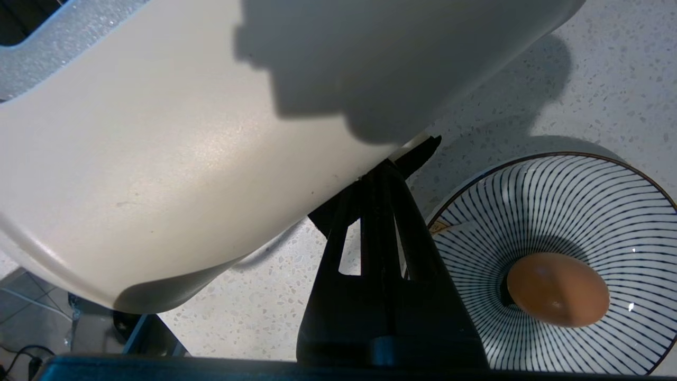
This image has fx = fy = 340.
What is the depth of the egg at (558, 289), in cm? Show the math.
Physical size: about 4.0 cm
Edges: (547, 322), (569, 257)
Size in pixels = sqrt((569 - 547)^2 + (322 - 257)^2) = 69 px
Distance from the camera = focal length * physical size / size in pixels = 340 * 4.0 / 69 = 19.7 cm
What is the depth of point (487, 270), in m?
0.222
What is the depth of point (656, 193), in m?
0.197
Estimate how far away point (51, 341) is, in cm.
107.3
